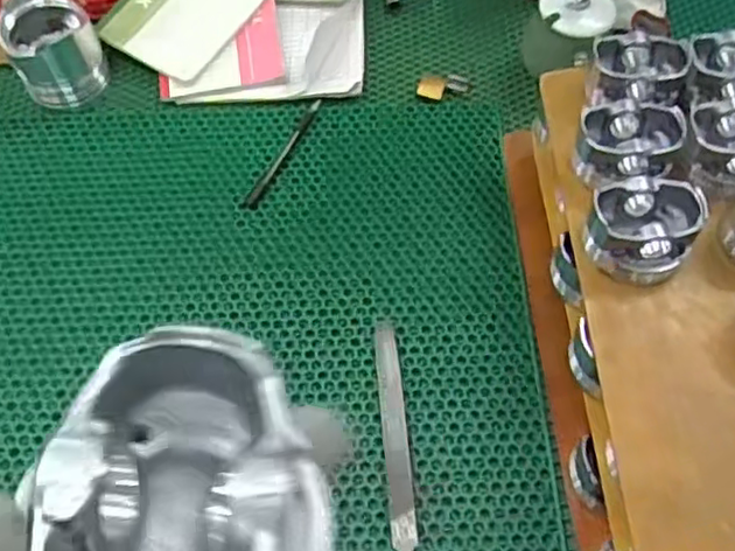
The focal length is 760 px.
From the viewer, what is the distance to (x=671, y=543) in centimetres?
48.3

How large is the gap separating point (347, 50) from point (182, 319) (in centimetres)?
35.0

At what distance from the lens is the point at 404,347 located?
2.224 feet

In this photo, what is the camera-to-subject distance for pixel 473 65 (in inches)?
32.85

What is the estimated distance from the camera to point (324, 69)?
82.2 cm

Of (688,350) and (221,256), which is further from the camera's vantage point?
(221,256)

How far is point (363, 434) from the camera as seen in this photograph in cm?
64.1

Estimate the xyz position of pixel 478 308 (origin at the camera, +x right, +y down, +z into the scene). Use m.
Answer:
(0.102, 0.030, 0.697)

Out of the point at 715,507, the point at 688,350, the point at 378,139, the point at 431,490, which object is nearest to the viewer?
the point at 715,507

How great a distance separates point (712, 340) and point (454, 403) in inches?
8.30

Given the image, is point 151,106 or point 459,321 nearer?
point 459,321

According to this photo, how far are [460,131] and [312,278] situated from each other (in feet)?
0.75

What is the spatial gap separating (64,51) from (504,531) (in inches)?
24.83

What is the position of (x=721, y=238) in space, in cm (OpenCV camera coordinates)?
(28.2, -2.9, 60.6)

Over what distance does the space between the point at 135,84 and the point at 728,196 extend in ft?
2.00

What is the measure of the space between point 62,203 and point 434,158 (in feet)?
1.26

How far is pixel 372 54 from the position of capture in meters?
0.85

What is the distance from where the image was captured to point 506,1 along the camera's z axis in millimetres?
888

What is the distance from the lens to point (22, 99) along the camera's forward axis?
0.83 m

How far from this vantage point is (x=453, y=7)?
34.97 inches

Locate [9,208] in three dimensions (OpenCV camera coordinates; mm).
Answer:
(-363, -68, 772)

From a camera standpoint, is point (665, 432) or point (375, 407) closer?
point (665, 432)

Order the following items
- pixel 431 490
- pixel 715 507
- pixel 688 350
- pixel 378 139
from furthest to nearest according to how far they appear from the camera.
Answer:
1. pixel 378 139
2. pixel 431 490
3. pixel 688 350
4. pixel 715 507
